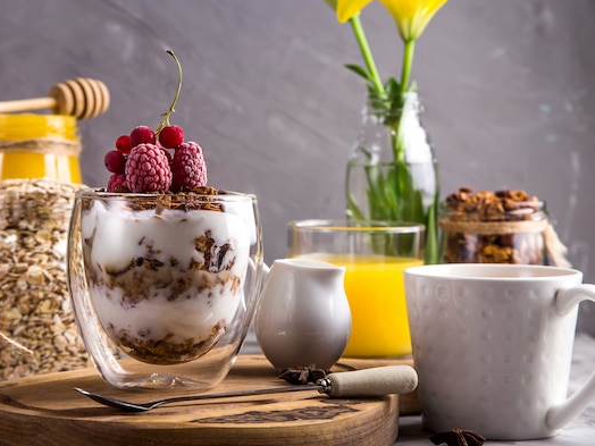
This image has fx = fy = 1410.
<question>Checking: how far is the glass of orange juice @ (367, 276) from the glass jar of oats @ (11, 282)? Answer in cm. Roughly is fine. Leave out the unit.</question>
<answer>20</answer>
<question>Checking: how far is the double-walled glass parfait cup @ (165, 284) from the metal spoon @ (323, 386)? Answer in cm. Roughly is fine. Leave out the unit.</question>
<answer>9</answer>
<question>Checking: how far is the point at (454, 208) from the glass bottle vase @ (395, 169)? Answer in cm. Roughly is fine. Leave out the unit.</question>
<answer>5</answer>
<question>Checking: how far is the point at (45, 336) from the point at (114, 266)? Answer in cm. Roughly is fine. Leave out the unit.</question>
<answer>15</answer>
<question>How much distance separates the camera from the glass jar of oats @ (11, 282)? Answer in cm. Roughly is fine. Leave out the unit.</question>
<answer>79</answer>
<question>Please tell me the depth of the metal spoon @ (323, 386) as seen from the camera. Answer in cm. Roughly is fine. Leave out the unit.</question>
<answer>66</answer>
